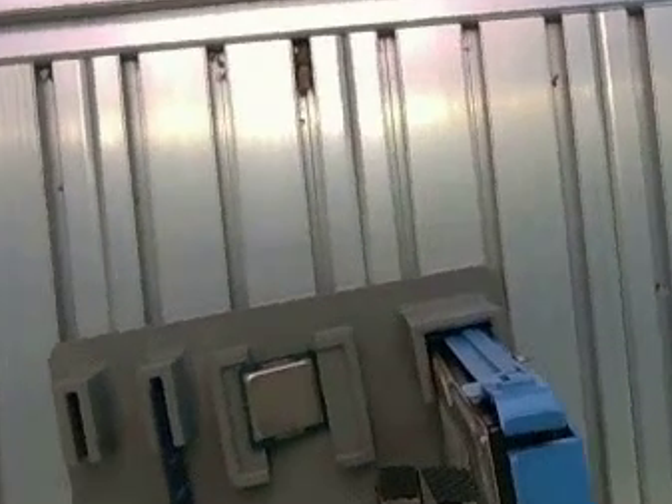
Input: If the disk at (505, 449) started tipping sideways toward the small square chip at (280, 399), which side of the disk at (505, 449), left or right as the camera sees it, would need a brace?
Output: Left
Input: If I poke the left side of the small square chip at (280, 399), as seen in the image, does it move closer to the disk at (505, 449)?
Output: Yes
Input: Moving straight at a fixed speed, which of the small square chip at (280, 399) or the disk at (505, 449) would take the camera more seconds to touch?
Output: The small square chip
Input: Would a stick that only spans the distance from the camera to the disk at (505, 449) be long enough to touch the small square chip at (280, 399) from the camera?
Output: No
